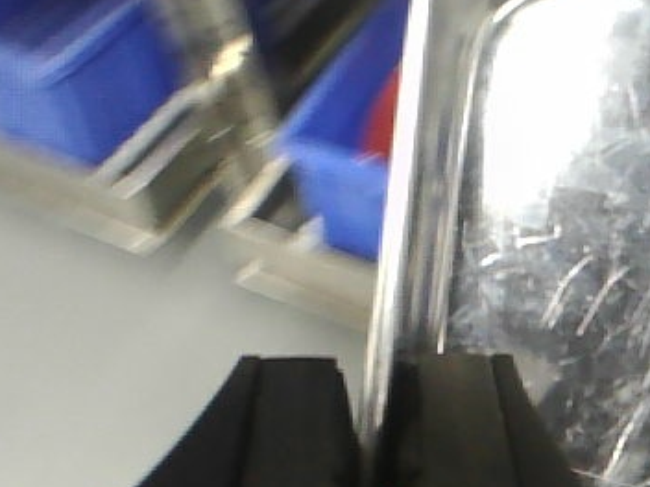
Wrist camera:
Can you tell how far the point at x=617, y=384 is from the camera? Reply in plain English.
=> The camera is 16.5 centimetres from the point at x=617, y=384.
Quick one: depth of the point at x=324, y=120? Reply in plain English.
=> Estimated at 104.3 centimetres.
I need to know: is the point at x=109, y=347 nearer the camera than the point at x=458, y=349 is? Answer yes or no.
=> No.
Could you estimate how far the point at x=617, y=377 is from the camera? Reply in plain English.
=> 16.5 centimetres or so.
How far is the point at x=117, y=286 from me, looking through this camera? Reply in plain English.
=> About 128.2 centimetres from the camera.
